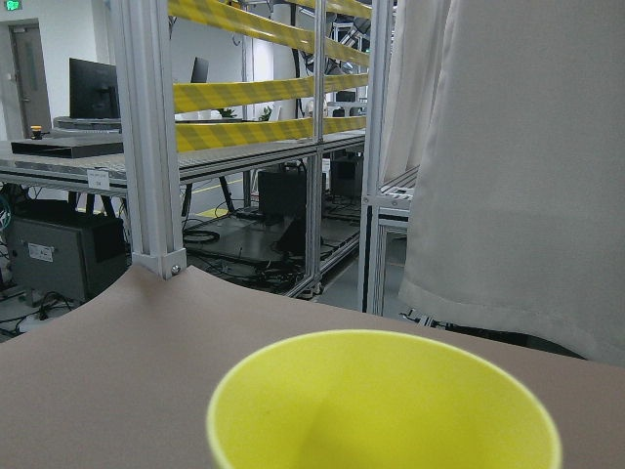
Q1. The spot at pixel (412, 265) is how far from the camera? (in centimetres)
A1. Close to 90.6 cm.

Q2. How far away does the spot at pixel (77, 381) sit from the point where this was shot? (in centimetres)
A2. Estimated at 26.5 cm.

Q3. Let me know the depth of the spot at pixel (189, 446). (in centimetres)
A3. Depth: 21.7 cm.

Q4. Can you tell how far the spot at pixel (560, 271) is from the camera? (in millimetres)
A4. Maybe 808 mm.

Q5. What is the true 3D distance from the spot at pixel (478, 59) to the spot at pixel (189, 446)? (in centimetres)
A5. 77.6 cm or so.

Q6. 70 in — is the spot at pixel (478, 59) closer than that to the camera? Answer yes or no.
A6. yes

